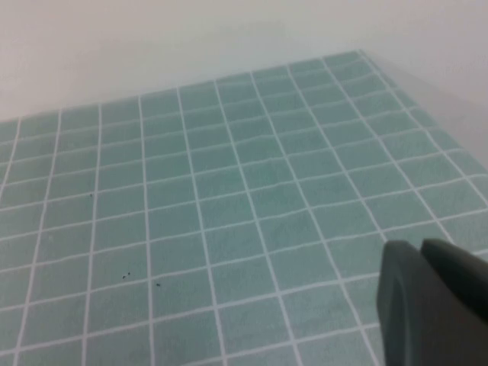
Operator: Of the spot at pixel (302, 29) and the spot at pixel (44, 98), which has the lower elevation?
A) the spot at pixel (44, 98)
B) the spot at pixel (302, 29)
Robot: A) the spot at pixel (44, 98)
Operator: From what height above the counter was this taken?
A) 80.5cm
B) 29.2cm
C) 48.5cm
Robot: B) 29.2cm
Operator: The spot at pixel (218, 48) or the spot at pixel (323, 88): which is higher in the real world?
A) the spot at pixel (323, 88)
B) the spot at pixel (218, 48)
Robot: B) the spot at pixel (218, 48)
